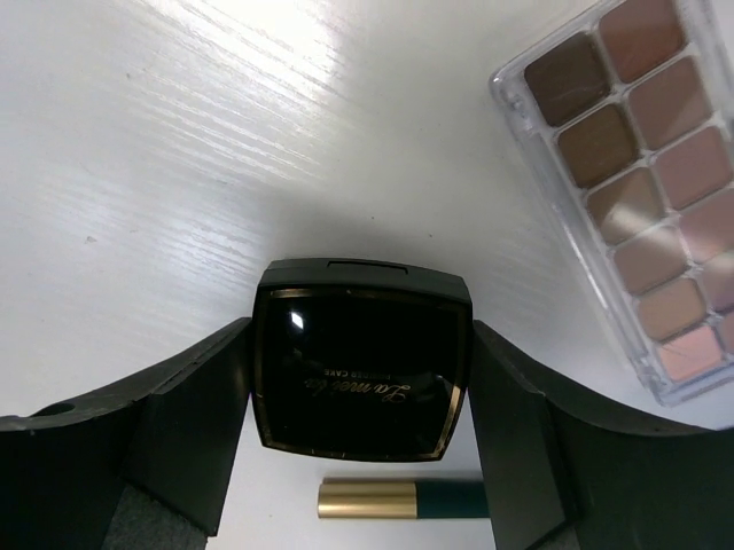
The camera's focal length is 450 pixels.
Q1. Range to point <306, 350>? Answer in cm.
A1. 13.0

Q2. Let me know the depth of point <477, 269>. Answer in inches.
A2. 5.8

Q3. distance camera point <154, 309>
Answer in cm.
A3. 15.4

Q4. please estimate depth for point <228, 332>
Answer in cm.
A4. 12.9

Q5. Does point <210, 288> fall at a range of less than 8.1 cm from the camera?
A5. no

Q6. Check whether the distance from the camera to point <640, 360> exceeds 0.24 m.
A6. no

